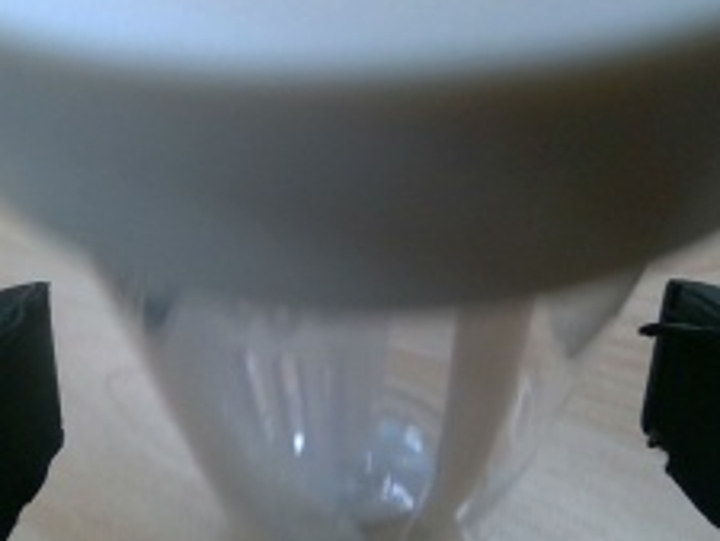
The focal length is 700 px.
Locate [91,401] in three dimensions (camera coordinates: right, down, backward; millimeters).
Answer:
(-80, 39, -201)

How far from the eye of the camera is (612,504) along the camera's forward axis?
186 mm

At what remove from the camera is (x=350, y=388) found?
0.194 meters

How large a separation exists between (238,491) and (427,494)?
49 millimetres

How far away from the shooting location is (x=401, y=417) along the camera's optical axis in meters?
0.192

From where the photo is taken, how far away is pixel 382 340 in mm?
201

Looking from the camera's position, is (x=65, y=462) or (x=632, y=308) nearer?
(x=65, y=462)

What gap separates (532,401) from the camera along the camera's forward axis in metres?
0.202

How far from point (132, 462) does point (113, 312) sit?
5.1cm

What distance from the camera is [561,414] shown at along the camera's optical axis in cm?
20.1

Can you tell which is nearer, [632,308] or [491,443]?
[491,443]

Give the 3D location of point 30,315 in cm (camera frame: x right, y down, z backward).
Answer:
(-3.8, 0.5, -7.8)

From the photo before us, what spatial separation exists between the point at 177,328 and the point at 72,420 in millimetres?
41

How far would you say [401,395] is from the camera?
195mm

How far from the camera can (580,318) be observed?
218 mm

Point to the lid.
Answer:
[385,94]

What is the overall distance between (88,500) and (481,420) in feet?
0.359
